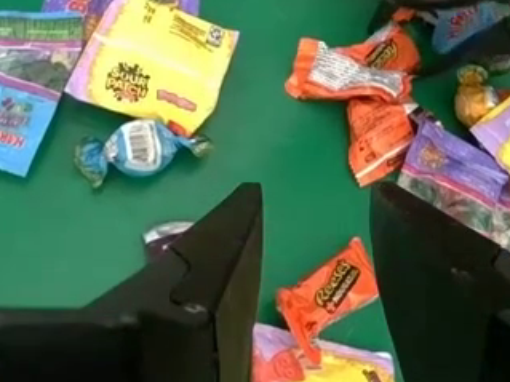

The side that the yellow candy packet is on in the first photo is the left.
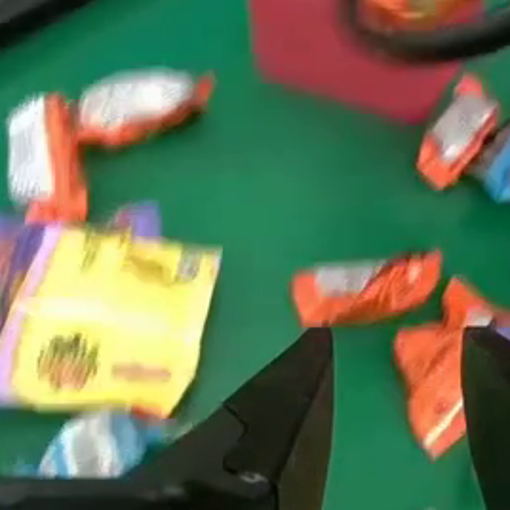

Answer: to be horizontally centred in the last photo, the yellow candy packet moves right.
